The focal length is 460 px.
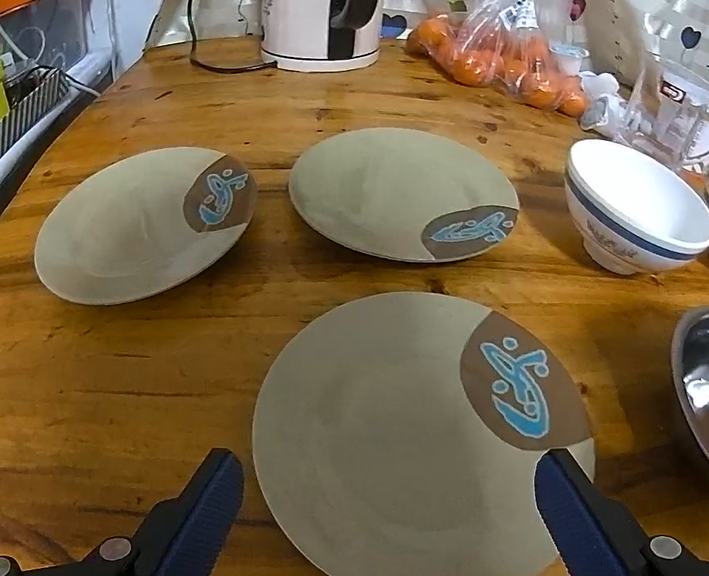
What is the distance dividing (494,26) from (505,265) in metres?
0.332

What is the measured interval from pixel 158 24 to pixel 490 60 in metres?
0.455

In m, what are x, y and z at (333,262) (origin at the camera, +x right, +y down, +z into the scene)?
(-0.012, -0.015, 0.262)

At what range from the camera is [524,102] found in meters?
0.459

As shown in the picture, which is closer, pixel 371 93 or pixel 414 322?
pixel 414 322

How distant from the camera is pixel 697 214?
245mm

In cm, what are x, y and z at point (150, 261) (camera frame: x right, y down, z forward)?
(-12.0, -1.8, 24.7)

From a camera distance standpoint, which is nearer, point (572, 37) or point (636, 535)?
point (636, 535)

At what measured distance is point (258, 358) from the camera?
21.6cm

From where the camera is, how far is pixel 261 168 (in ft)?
1.073

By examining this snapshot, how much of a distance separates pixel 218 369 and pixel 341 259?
0.097 m

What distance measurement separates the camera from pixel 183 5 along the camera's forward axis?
1.701 ft

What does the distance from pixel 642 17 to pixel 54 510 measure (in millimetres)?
821

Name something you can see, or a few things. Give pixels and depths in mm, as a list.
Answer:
- round wooden worktop (94, 402): 193 mm

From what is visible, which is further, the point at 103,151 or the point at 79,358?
the point at 103,151

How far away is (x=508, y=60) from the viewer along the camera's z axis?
451mm

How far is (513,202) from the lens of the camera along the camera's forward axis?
0.284 metres

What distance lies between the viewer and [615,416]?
0.201 metres
